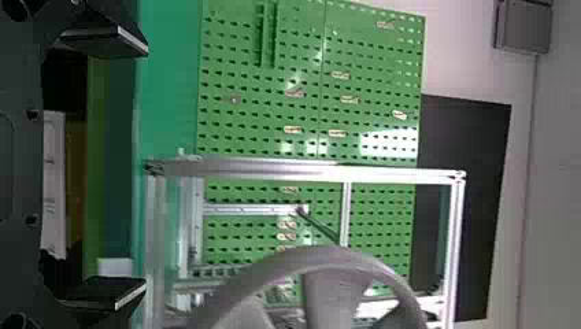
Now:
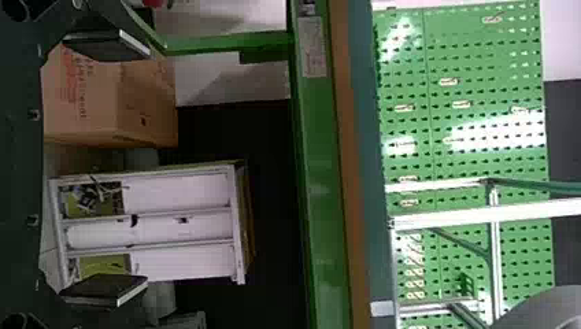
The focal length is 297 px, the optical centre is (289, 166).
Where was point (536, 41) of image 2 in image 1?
[419, 54]
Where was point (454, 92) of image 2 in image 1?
[344, 86]
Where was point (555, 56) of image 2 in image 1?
[434, 73]
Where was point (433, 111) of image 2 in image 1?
[323, 102]
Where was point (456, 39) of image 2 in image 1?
[353, 35]
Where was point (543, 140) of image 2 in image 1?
[415, 145]
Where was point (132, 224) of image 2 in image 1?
out of view
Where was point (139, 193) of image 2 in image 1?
out of view
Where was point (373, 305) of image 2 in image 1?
[104, 261]
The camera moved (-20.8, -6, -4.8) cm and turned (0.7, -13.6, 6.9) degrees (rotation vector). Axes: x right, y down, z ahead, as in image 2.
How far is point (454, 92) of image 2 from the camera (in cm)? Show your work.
Match in image 1: (344, 86)
Lens distortion: small
Without the rotation = (344, 86) rotated by (-0.7, 13.6, -6.9) degrees = (410, 73)
Disparity in x = 410 - 454 = -44 px
Pixels from centre = 410 - 289 = 121 px
Depth = (focal length · move right - pixels from centre · move ahead) / disparity = (297 · (-20.8) - 121 · (-4.8)) / (-44) = (-6177.6 - (-580.8)) / (-44) = -5596.8 / (-44) = 127.2 cm
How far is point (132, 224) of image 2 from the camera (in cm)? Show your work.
Match in image 1: out of view, so can't triangulate
Depth by eye ≈ 85.0 cm
